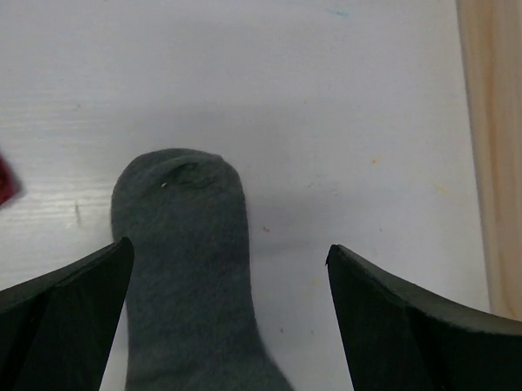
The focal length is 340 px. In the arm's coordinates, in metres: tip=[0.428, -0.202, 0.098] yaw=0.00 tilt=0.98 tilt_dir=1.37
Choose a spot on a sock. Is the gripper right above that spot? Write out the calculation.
Sock: pixel (201, 363)
Spot straight below the gripper: (200, 244)
Error right in the picture ≈ 0.003 m
Error up in the picture ≈ -0.080 m
Picture right, in the arm's axes = (cos(yaw), sin(yaw)) = (cos(0.00), sin(0.00)) = (1.000, 0.000)
Picture up, in the arm's axes = (-sin(yaw), cos(yaw)) = (0.000, 1.000)
Move = error right × picture right + error up × picture up = 0.003 × (1.000, 0.000) + (-0.080) × (0.000, 1.000) = (0.003, -0.080) m
Goal = tip + move = (0.428, -0.202) + (0.003, -0.080) = (0.431, -0.282) m
Length of the move = √(0.003² + (-0.080)²) = 0.080 m
Lined up (within 0.02 m)? 0.080 ≥ 0.02, so no
